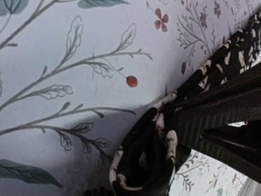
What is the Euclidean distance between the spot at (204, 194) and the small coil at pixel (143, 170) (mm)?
about 139 mm

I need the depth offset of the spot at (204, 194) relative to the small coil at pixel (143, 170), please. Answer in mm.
about 103 mm

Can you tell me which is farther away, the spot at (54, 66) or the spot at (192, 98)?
the spot at (192, 98)

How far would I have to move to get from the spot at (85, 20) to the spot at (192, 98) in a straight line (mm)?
about 73 mm

